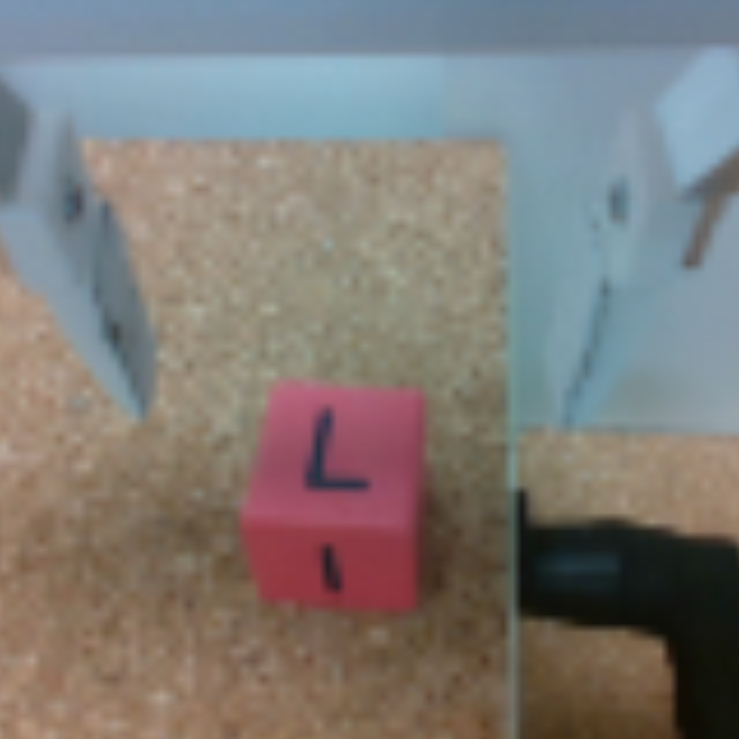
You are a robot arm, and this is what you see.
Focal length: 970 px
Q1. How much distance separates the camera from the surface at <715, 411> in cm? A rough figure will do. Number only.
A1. 48

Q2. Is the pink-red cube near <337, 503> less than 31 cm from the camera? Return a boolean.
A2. true

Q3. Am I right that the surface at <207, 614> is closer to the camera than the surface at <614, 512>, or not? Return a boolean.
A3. true

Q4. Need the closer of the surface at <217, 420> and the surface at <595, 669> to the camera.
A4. surface at <217, 420>

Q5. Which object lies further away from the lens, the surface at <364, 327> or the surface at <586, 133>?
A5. surface at <586, 133>

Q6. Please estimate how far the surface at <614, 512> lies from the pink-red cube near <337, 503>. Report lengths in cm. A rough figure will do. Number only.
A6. 31

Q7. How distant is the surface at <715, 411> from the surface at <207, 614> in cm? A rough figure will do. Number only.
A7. 34

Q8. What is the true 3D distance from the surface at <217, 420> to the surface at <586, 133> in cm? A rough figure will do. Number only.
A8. 20

